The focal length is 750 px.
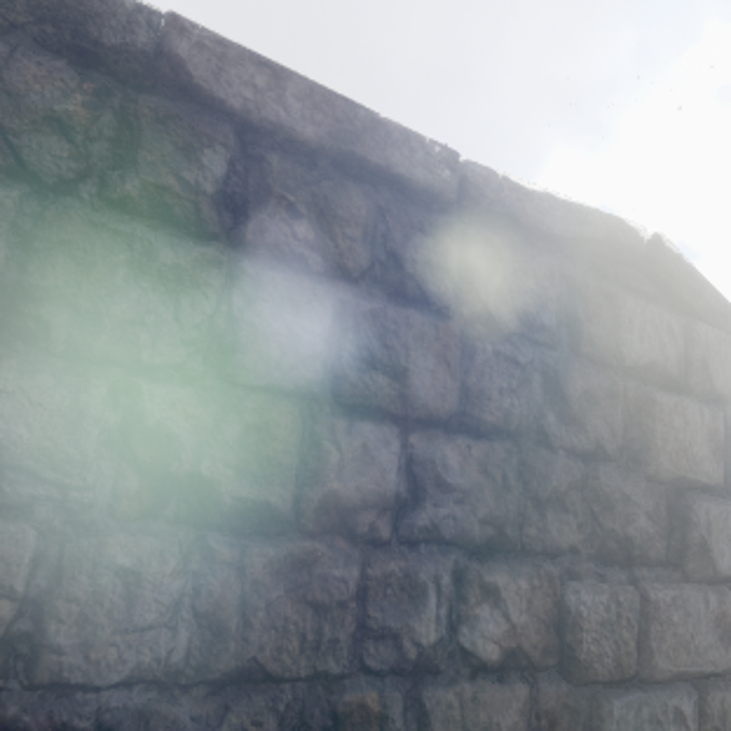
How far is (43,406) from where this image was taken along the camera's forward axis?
2.00 meters

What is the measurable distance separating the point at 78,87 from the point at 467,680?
7.55ft

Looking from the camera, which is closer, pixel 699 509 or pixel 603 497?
pixel 603 497

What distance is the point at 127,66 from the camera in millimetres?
2165

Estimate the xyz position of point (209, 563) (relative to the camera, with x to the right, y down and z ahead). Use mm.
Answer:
(-436, 547, 2222)

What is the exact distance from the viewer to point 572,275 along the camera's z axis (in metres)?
3.29

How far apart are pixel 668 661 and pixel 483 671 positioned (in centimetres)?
105

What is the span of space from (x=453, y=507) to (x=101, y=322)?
4.55 ft

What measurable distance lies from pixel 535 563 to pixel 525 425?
0.53 meters

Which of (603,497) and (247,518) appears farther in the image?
(603,497)

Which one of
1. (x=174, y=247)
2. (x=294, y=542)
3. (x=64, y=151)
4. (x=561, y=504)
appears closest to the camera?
(x=64, y=151)

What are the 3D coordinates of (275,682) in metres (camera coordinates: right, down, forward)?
(-0.26, 0.91, 2.31)

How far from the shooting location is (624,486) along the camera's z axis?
3.34m

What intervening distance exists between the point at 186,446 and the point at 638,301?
90.5 inches

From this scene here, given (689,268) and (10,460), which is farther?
(689,268)

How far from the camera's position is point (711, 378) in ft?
12.3

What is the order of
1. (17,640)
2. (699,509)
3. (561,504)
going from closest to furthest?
(17,640)
(561,504)
(699,509)

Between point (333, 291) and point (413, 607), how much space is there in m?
1.10

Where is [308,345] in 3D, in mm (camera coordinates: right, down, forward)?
(-182, -77, 2467)

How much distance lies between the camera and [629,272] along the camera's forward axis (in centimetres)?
353

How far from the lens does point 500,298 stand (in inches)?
118

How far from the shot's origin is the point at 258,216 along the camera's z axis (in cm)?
240

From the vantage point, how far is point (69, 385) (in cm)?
204
